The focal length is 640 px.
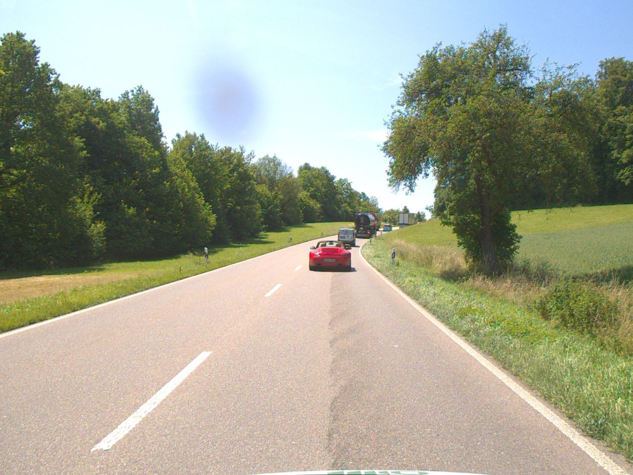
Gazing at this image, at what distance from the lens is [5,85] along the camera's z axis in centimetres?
5173

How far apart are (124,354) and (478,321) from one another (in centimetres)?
525

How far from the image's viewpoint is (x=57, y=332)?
10.7m

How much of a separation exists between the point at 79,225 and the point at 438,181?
141 ft

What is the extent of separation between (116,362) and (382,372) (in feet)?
10.8

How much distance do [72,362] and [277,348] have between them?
2.61m

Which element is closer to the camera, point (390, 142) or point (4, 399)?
point (4, 399)

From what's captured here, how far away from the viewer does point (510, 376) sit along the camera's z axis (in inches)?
273

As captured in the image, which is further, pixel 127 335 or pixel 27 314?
pixel 27 314

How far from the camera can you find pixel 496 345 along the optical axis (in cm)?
831

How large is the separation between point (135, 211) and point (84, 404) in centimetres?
6565

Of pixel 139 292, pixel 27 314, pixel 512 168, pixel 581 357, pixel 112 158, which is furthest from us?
pixel 112 158

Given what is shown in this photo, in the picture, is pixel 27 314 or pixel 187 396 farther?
pixel 27 314

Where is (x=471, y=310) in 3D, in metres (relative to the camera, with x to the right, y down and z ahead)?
(2.67, 1.21, 10.92)

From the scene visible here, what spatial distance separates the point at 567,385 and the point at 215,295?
11.8 meters

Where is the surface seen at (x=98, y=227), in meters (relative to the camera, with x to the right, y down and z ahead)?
(-20.18, -0.91, 60.19)

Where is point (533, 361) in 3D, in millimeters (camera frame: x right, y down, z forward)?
(2518, 1364, 7302)

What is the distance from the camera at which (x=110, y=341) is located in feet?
31.5

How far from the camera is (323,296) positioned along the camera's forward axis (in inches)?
635

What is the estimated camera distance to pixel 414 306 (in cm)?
1401

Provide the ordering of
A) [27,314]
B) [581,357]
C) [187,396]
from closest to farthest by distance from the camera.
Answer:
[187,396] < [581,357] < [27,314]

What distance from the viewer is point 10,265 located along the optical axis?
53.2m

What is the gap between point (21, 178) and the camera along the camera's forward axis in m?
52.7
